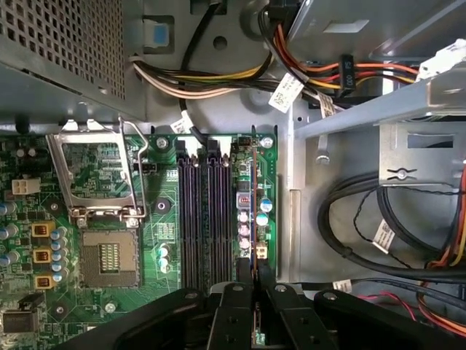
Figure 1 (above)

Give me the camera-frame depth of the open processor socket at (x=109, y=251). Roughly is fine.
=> 20 centimetres.
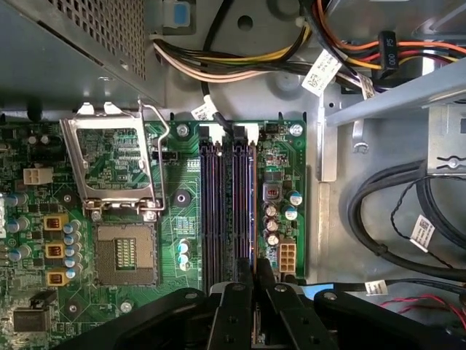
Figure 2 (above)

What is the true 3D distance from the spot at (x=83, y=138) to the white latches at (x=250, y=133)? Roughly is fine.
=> 10 centimetres.
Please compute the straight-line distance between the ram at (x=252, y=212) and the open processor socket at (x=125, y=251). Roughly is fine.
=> 9 centimetres.
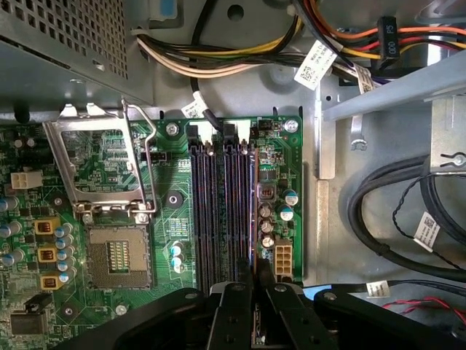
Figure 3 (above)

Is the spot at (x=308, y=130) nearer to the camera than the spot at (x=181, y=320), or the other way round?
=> The spot at (x=181, y=320).
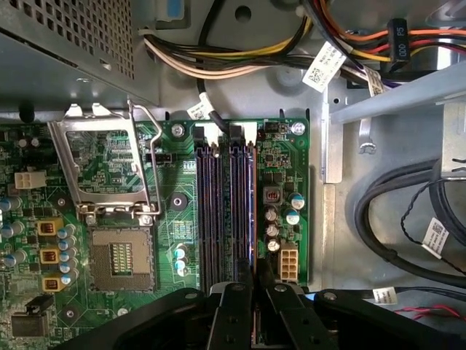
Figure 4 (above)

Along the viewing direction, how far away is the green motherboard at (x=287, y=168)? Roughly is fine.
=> 17 centimetres.
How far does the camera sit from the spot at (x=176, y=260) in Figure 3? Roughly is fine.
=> 19 centimetres.
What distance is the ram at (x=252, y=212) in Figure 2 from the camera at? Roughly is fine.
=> 17 centimetres.
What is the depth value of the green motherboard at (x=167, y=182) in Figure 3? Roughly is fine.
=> 18 centimetres.
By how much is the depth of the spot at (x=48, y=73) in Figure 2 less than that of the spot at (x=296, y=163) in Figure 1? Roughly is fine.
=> 10 centimetres.
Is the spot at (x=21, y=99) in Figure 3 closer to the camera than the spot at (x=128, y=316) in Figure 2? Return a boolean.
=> False
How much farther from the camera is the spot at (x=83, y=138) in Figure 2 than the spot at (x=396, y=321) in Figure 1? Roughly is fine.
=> 9 centimetres.
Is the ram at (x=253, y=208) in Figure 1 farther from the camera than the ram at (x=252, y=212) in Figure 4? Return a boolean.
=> True
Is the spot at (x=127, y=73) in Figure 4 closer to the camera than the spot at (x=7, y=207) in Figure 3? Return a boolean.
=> True
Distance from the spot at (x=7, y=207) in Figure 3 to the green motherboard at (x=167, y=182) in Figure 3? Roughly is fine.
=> 10 centimetres.
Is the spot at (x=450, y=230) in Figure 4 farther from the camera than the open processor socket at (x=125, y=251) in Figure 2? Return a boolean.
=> False
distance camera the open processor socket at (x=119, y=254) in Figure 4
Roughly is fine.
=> 18 centimetres.
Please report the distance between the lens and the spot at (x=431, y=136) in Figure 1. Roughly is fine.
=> 16 centimetres.
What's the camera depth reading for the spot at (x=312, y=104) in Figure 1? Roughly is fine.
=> 20 centimetres.
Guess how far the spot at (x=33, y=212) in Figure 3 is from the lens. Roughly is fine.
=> 18 centimetres.
